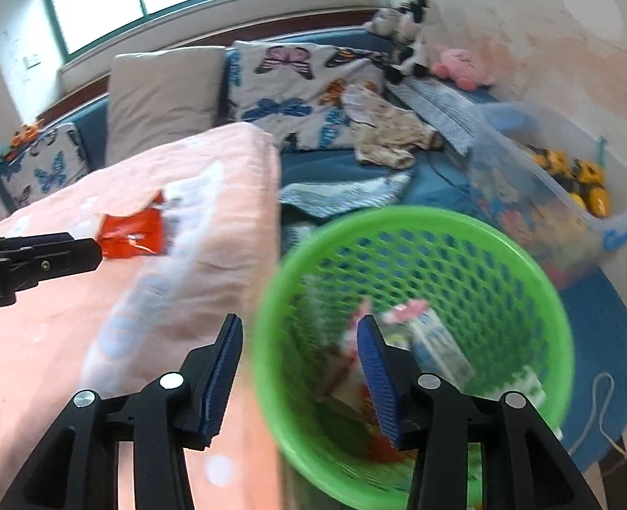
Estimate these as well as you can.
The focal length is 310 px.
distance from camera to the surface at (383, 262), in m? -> around 0.322 metres
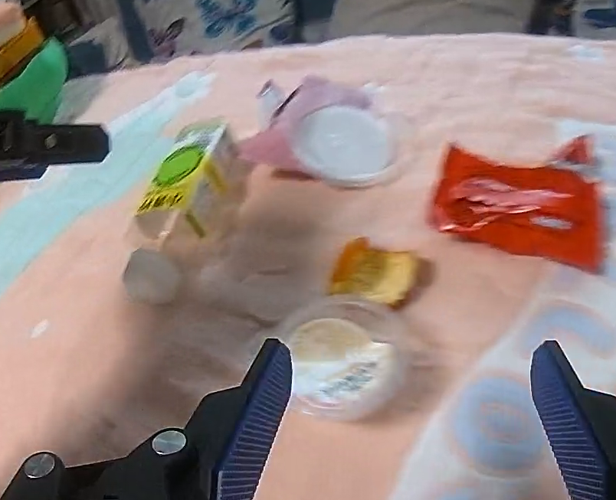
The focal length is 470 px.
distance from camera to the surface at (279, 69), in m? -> around 0.520 metres
